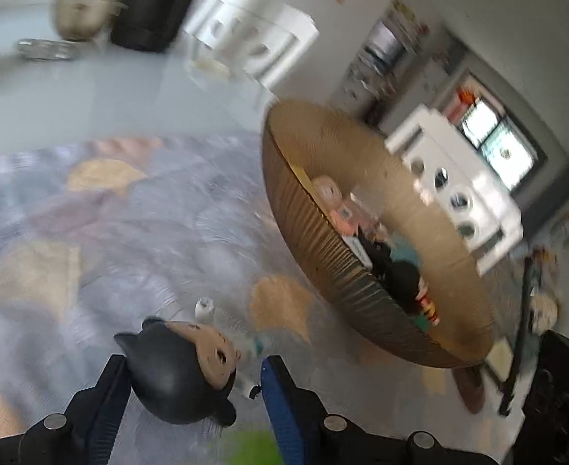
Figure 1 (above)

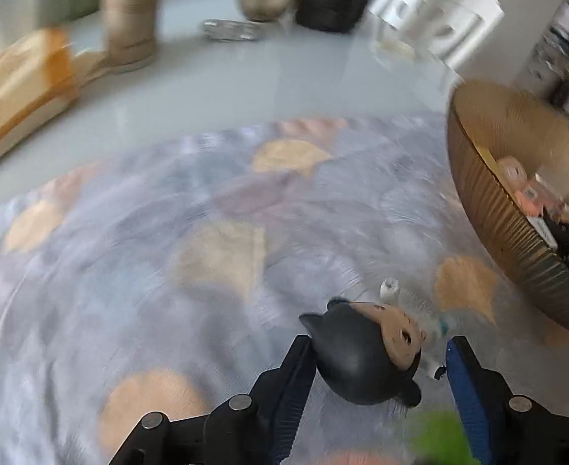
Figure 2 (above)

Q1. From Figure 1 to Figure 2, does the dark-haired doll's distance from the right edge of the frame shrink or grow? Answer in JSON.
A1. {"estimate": "shrink"}

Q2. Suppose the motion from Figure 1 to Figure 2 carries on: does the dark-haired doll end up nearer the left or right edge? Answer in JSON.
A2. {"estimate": "right"}

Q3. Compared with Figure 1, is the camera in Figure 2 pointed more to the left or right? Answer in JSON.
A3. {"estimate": "left"}

